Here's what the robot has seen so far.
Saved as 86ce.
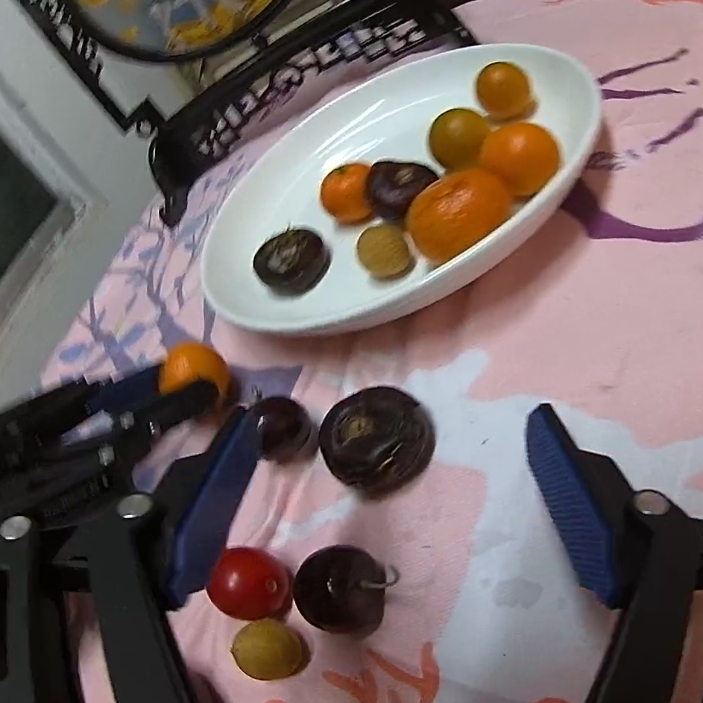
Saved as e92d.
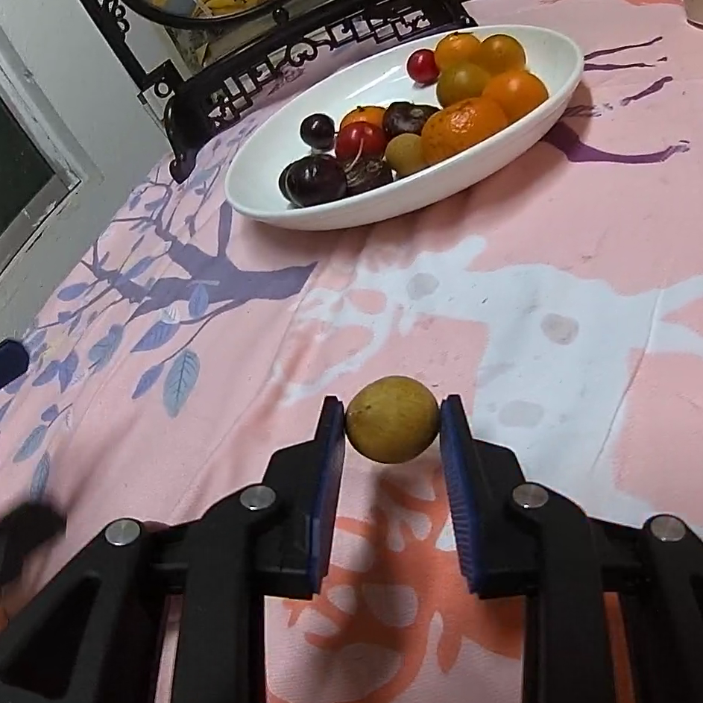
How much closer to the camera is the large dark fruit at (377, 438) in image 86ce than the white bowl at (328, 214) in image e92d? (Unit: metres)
0.063 m.

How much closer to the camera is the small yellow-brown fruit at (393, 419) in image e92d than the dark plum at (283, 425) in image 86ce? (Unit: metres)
0.056 m.

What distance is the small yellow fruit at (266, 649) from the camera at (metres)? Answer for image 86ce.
0.115 m.

